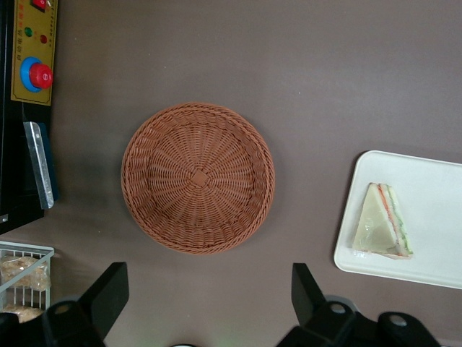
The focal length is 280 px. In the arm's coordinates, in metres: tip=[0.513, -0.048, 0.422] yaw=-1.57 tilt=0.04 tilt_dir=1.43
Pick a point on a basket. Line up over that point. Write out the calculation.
Basket: pixel (198, 177)
Where the gripper would land: (234, 170)
Gap right in the image ≈ -0.073 m
Gap up in the image ≈ -0.014 m
Image right, in the arm's axes = (cos(yaw), sin(yaw)) = (cos(-1.57), sin(-1.57)) = (0.001, -1.000)
Image up, in the arm's axes = (-sin(yaw), cos(yaw)) = (1.000, 0.001)
Move = gap right × image right + gap up × image up = -0.073 × (0.001, -1.000) + (-0.014) × (1.000, 0.001) = (-0.014, 0.073) m
Goal = tip + move = (0.513, -0.048) + (-0.014, 0.073) = (0.499, 0.025) m
Distance to move = √((-0.014)² + 0.073²) = 0.074 m
Already lined up (within 0.02 m)? 0.074 ≥ 0.02, so no
